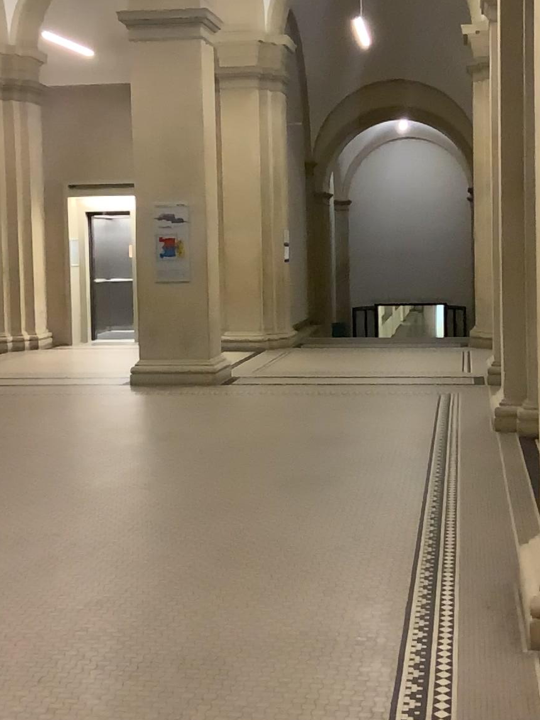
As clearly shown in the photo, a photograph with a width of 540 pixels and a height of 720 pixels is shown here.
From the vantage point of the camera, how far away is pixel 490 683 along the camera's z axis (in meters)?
3.58

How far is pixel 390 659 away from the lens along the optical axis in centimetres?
380

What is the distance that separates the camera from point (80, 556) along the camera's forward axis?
16.6 ft

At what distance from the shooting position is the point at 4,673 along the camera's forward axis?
3.81 m

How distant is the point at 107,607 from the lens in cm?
442

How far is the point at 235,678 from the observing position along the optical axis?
12.2 feet
